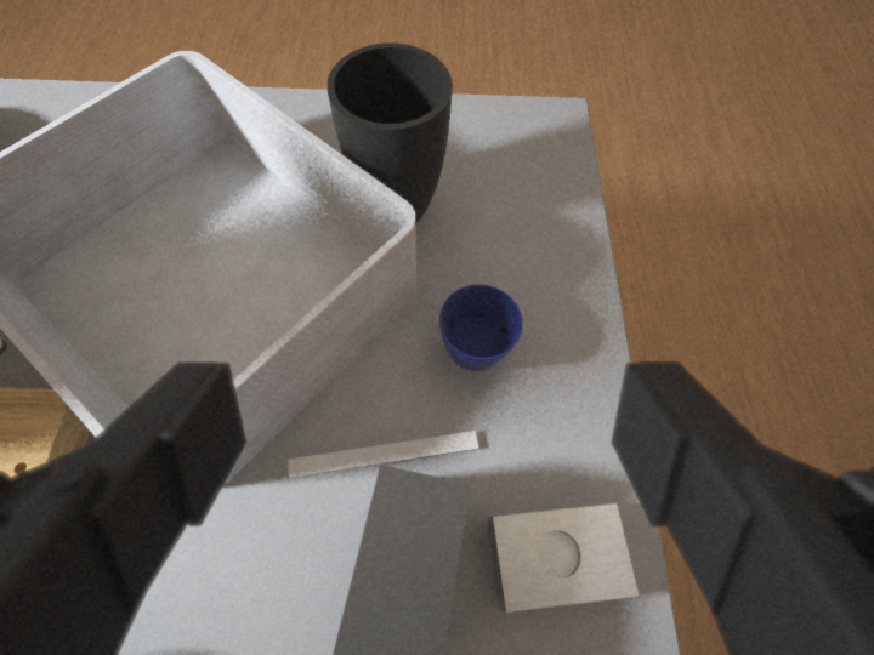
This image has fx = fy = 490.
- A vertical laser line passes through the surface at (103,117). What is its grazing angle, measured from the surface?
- 0 degrees.
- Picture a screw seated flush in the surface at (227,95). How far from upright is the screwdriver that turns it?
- 90 degrees.
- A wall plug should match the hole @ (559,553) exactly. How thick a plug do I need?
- 2.2 cm.
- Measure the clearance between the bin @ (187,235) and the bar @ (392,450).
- 1.7 cm.
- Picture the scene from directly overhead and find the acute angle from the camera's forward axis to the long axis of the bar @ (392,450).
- 77 degrees.
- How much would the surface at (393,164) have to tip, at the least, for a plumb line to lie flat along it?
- 2 degrees.
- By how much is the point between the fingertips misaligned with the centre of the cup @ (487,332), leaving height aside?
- 10.0 cm.
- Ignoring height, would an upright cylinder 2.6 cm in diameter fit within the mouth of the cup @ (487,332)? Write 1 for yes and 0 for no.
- 1
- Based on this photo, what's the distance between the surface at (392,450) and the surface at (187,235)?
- 20.7 cm.
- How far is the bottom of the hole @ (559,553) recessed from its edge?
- 0.5 cm.
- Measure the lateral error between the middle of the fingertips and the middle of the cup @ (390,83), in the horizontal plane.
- 20.8 cm.
